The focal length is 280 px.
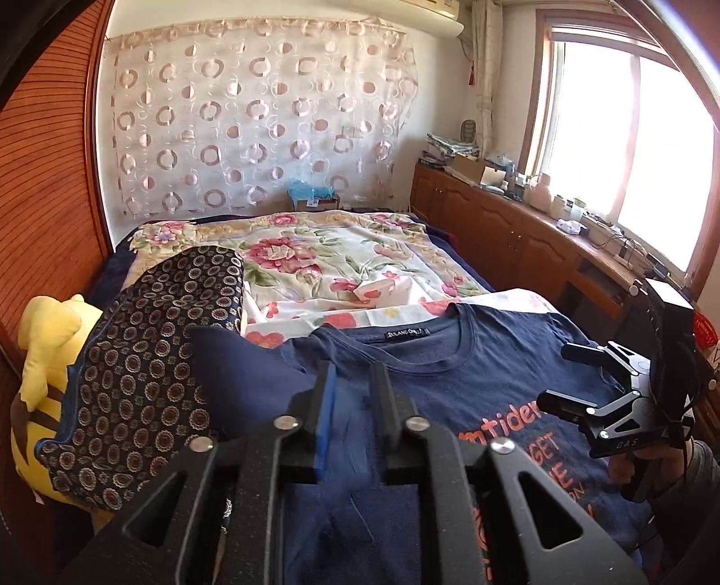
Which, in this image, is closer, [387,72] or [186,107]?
[186,107]

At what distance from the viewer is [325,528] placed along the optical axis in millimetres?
151

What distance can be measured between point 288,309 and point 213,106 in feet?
5.20

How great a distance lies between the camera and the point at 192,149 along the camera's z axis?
4.619 feet

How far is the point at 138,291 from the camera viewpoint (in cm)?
24.7

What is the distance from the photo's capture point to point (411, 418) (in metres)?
0.08

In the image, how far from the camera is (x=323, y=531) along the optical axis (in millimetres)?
148

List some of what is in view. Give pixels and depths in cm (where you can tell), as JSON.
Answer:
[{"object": "wooden cabinet", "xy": [518, 239], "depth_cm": 132.6}, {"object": "dark patterned pillow", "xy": [149, 360], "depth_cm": 17.3}, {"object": "yellow plush toy", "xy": [41, 360]}]

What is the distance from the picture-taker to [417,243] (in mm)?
1235

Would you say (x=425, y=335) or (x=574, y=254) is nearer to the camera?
(x=425, y=335)

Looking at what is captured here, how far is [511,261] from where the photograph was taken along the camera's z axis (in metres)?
1.40

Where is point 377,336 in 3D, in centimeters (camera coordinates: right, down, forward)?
(2.9, 4.0, 32.7)

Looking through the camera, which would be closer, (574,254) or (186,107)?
(574,254)

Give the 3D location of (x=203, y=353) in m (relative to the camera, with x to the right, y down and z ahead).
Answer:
(-0.108, 0.037, 0.177)

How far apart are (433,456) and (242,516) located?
4.8 cm

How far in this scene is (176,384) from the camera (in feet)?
0.55

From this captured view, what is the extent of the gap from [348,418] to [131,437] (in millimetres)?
182

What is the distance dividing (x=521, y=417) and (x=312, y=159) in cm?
196.6
